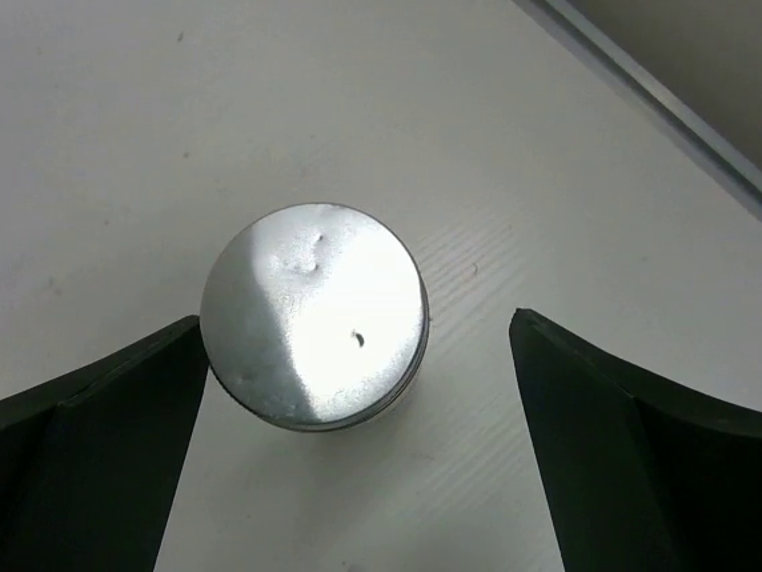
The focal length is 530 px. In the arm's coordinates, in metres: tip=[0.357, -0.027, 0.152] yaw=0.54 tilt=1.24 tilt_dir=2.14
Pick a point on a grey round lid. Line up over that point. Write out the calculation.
Grey round lid: pixel (313, 311)
Going straight down, the gripper lands at: (359, 324)
Error right in the image ≈ -0.009 m
Error up in the image ≈ -0.001 m
Image right, in the arm's axes = (cos(yaw), sin(yaw)) = (cos(0.54), sin(0.54)) = (0.858, 0.514)
Image up, in the arm's axes = (-sin(yaw), cos(yaw)) = (-0.514, 0.858)
Move = error right × image right + error up × image up = -0.009 × (0.858, 0.514) + (-0.001) × (-0.514, 0.858) = (-0.007, -0.005) m
New position = tip + move = (0.357, -0.027) + (-0.007, -0.005) = (0.350, -0.032) m
Distance to move = √((-0.007)² + (-0.005)²) = 0.009 m
Lined up before moving (within 0.02 m)? 0.009 < 0.02, so yes
